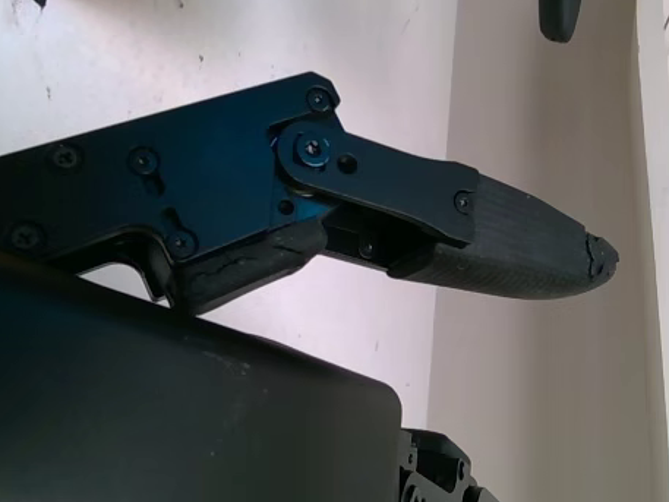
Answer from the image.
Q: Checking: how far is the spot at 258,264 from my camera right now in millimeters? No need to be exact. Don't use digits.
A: Eighty-eight millimetres
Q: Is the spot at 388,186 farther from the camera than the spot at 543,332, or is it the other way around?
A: The spot at 543,332
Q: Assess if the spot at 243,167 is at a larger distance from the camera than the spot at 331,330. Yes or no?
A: No
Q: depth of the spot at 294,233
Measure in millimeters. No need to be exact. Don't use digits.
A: Ninety millimetres
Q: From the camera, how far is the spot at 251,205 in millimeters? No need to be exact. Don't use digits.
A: Eighty-six millimetres
